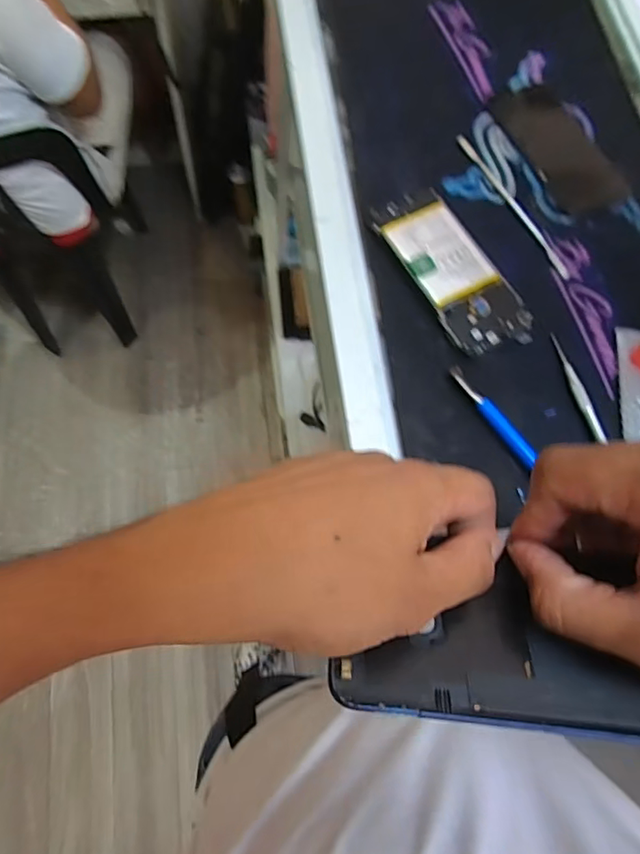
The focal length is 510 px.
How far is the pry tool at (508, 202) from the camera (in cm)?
46.7
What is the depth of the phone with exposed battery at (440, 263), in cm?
43.7
